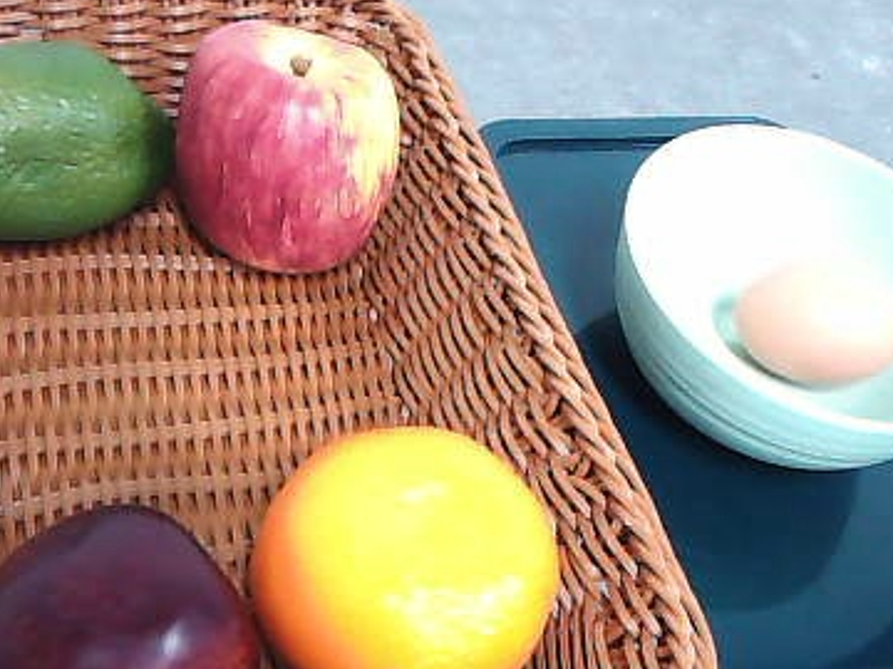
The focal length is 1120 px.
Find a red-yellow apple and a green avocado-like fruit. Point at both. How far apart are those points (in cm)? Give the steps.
Red-yellow apple: pixel (288, 142), depth: about 33.1 cm
Green avocado-like fruit: pixel (26, 137), depth: about 32.8 cm
Difference across the image: about 7.6 cm
Depth difference = 33.1 - 32.8 = 0.3 cm
Straight-line distance = sqrt(difference across the image^2 + depth difference^2) = sqrt(7.6^2 + 0.3^2) = 7.6 cm
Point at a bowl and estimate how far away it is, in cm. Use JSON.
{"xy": [891, 390], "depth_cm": 40.4}
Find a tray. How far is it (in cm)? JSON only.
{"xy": [891, 600], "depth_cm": 37.8}
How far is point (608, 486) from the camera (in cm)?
29.8
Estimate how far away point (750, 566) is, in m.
0.37
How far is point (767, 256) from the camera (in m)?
0.44
